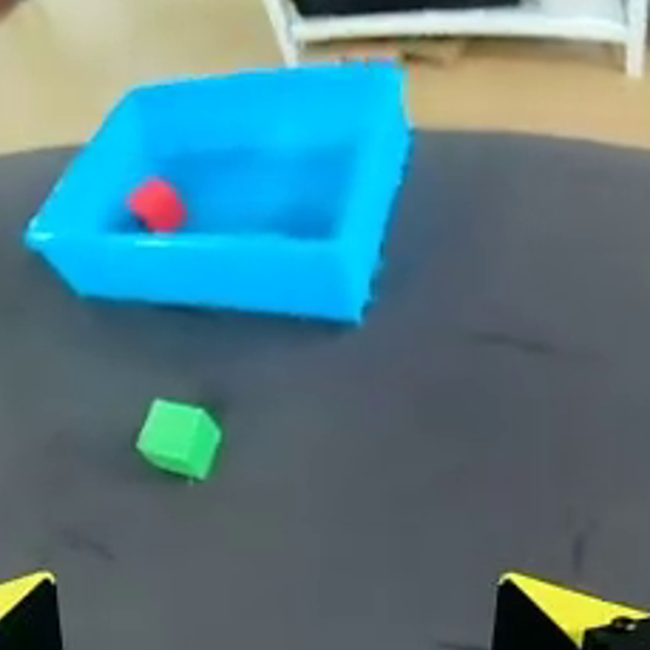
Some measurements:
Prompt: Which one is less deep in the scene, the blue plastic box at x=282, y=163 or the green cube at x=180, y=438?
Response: green cube

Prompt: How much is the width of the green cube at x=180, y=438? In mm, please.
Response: 43

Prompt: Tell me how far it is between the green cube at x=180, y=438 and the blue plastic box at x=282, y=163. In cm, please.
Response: 23.7

